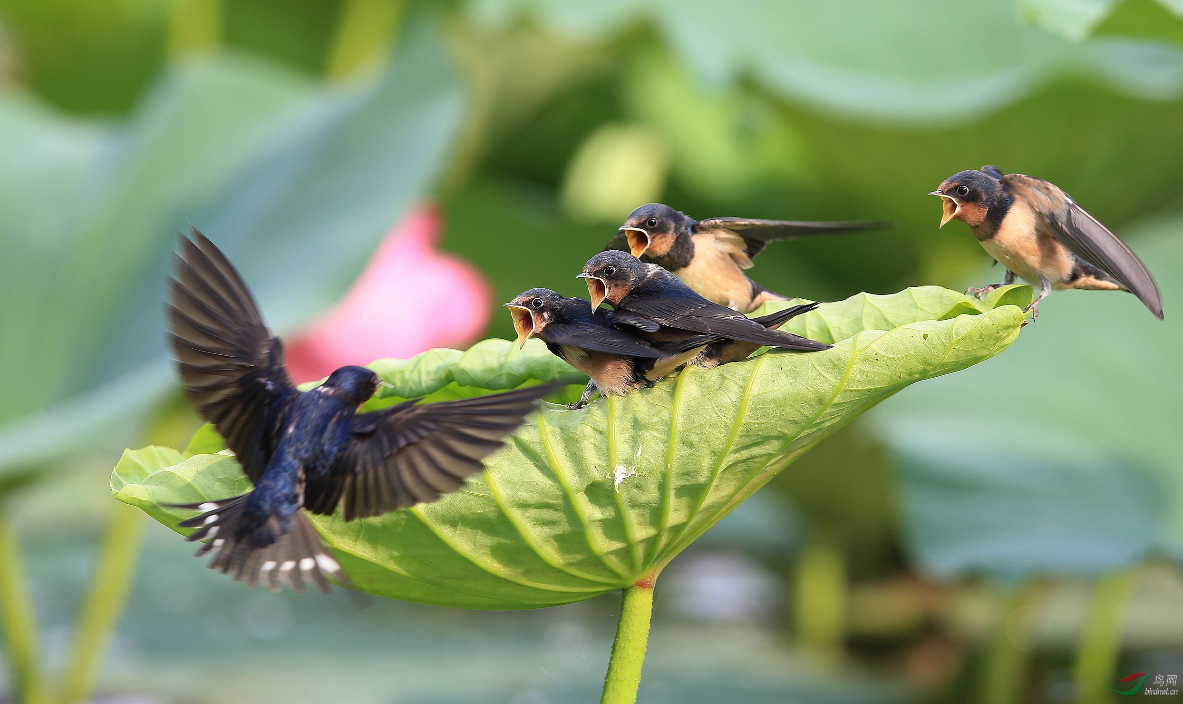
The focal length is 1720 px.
Quick question, how long is the green lotus leaf at [616, 457]?
Probably 0.480 meters.
